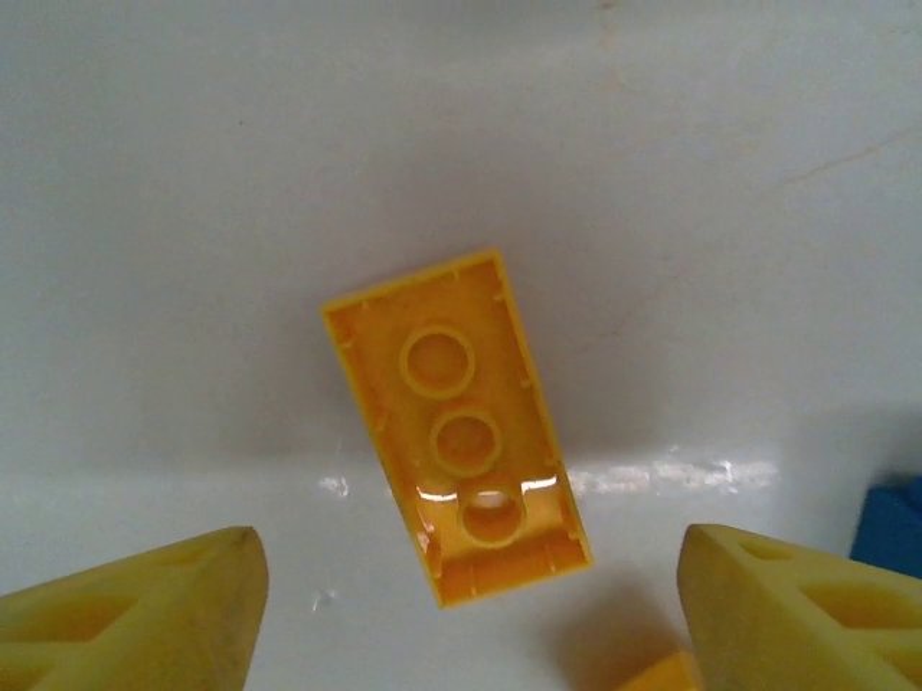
<question>Suppose a bug flipped the camera feed horizontally. Would the yellow-orange lego at (430, 344) then show up to the right or left of the blue block at (888, 540)?</question>
<answer>right</answer>
<question>To tow the blue block at (888, 540) further from the centre of the photo, which side of it should the rope be tied to, left or right?</question>
<answer>right</answer>
